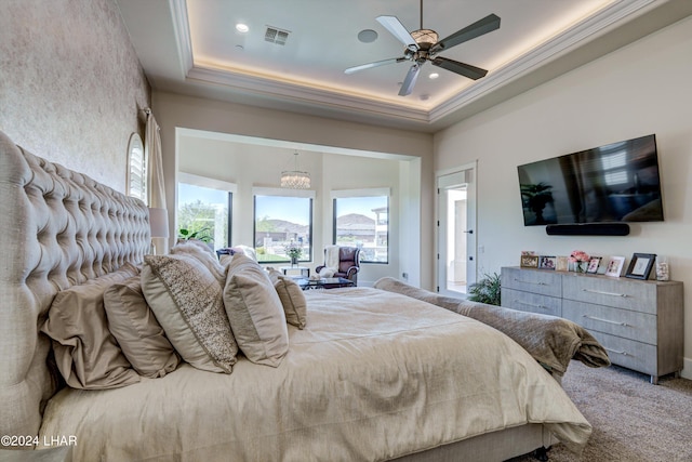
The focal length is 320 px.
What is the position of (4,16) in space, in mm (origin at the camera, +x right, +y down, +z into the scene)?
(-1393, -874, 1307)

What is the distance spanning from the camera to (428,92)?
4.90 m

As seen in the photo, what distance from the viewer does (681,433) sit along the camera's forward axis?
2.00 metres

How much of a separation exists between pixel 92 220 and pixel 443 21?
355cm

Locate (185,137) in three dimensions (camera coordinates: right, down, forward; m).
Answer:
(-3.10, -1.80, 6.19)

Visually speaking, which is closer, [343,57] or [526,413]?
[526,413]

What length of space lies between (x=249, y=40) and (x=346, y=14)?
47.3 inches

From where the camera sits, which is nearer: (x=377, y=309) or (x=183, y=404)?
(x=183, y=404)

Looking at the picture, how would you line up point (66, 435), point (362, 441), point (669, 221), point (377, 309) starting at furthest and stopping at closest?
point (669, 221), point (377, 309), point (362, 441), point (66, 435)

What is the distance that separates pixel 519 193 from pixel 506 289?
4.37 feet

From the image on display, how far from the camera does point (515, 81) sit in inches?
158

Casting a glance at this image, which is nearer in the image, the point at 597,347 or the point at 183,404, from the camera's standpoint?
the point at 183,404

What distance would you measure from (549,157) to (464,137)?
155cm

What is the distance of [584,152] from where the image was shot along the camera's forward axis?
11.2ft

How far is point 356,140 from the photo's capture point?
532 cm

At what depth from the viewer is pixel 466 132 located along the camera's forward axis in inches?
206

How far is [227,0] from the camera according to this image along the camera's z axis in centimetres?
300

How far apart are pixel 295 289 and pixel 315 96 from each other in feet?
11.4

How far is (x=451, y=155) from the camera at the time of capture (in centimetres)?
556

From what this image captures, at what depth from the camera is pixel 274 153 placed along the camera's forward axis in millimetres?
7738

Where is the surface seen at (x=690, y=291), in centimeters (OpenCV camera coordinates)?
(301, 53, 280)

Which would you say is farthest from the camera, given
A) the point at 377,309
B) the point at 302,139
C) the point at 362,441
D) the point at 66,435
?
the point at 302,139

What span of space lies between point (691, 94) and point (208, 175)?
7.03 meters
